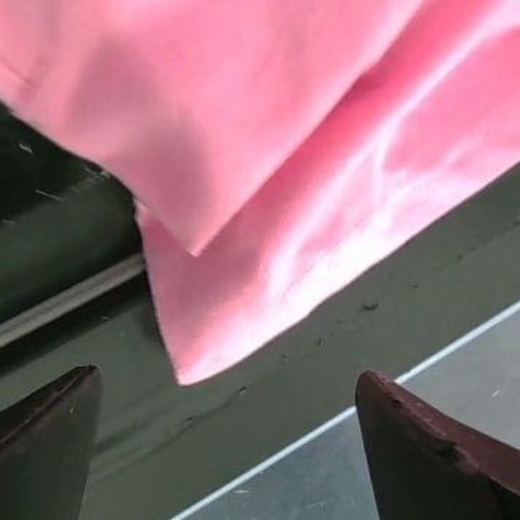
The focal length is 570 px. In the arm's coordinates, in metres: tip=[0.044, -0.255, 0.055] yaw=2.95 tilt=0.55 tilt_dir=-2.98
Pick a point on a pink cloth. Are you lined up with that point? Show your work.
Pink cloth: pixel (293, 107)
Going straight down, the gripper lands at: (167, 305)
Gap right in the picture: about 0.031 m
Gap up in the picture: about 0.059 m
Picture right, in the arm's axes = (cos(yaw), sin(yaw)) = (cos(2.95), sin(2.95)) = (-0.982, 0.190)
Picture up, in the arm's axes = (-sin(yaw), cos(yaw)) = (-0.190, -0.982)
Move = gap right * picture right + gap up * picture up = 0.031 * (-0.982, 0.190) + 0.059 * (-0.190, -0.982) = (-0.042, -0.052) m
Target = tip + move = (0.044, -0.255) + (-0.042, -0.052) = (0.002, -0.307) m
Length of the move = sqrt((-0.042)^2 + (-0.052)^2) = 0.067 m
Lined up (within 0.02 m)? 0.067 >= 0.02, so no
